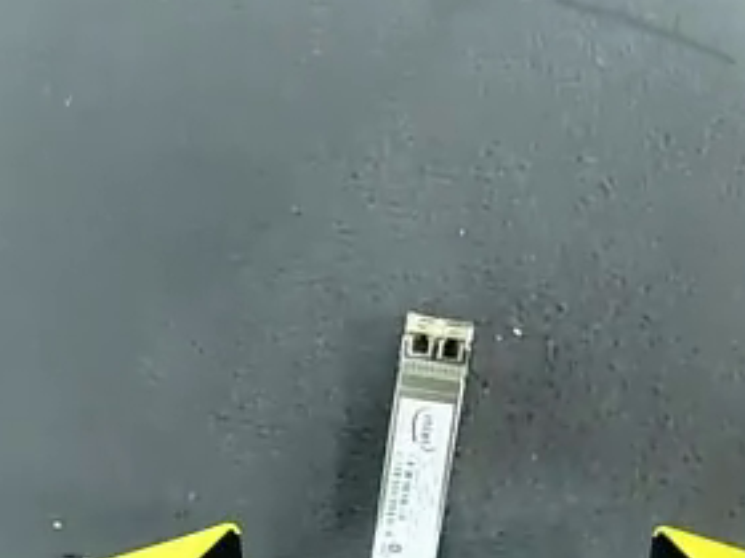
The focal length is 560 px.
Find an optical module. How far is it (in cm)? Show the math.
Position in the image: (419, 445)
Edge pixels: (388, 444), (454, 453)
Size in the image = √((454 − 388)² + (453 − 444)²) = 67 px
Actual size ≈ 1.4 cm
Depth = focal length × actual size ÷ size in the image = 560 × 1.4 ÷ 67 = 11.7 cm
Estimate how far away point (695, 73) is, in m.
0.130
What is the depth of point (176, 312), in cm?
12.6
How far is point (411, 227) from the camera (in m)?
0.127
